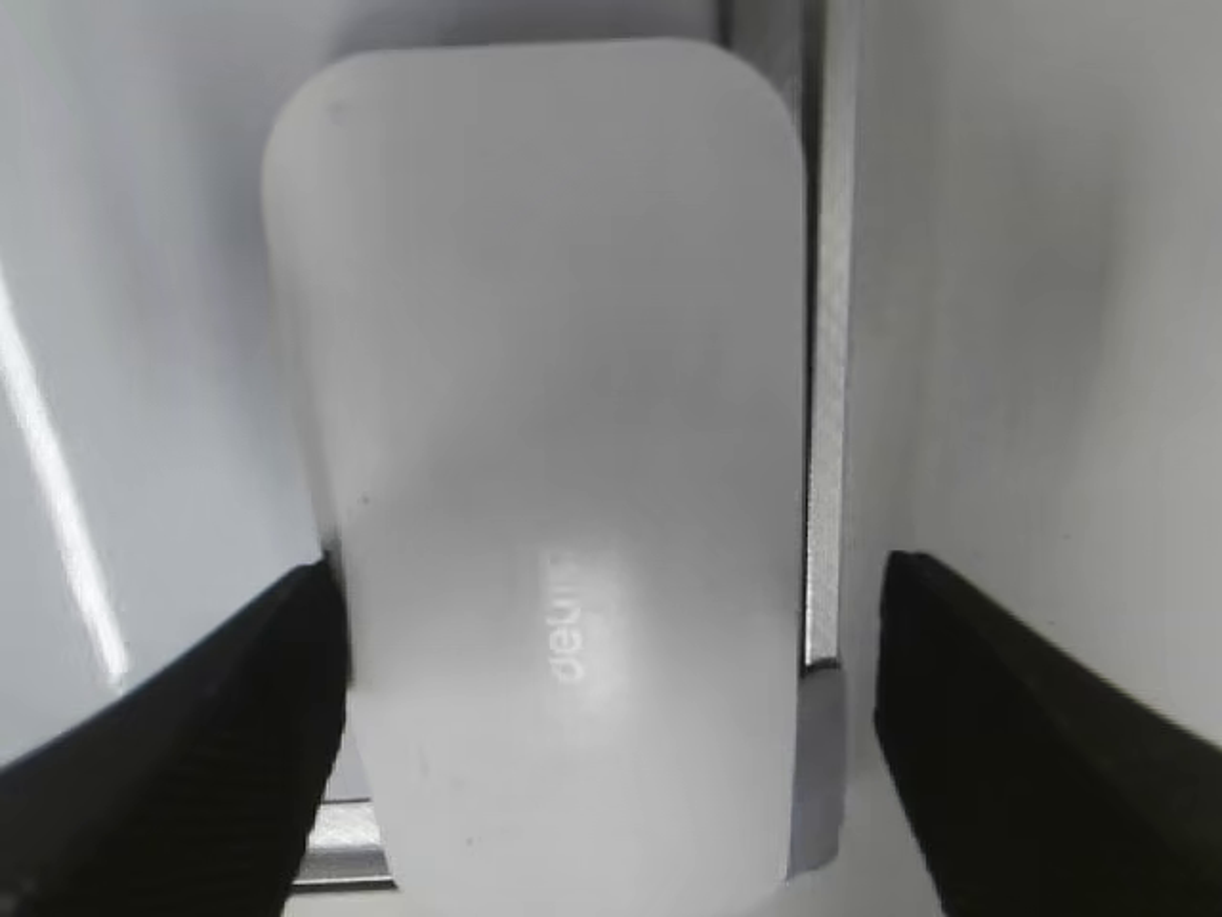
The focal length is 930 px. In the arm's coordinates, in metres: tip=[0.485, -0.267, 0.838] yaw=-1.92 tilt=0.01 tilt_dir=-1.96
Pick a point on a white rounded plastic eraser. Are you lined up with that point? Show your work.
White rounded plastic eraser: at (556, 478)
Spot straight below the gripper: (606, 620)
Offset right in the image ≈ -0.006 m
Offset up in the image ≈ 0.020 m
Image right, in the arm's axes = (cos(yaw), sin(yaw)) = (cos(-1.92), sin(-1.92)) = (-0.342, -0.940)
Image up, in the arm's axes = (-sin(yaw), cos(yaw)) = (0.940, -0.342)
Move = offset right × image right + offset up × image up = -0.006 × (-0.342, -0.940) + 0.020 × (0.940, -0.342) = (0.021, -0.001) m
New position = tip + move = (0.485, -0.267) + (0.021, -0.001) = (0.506, -0.268) m
Length of the move = √(0.021² + (-0.001)²) = 0.021 m
Lined up (within 0.02 m)? 0.021 ≥ 0.02, so no
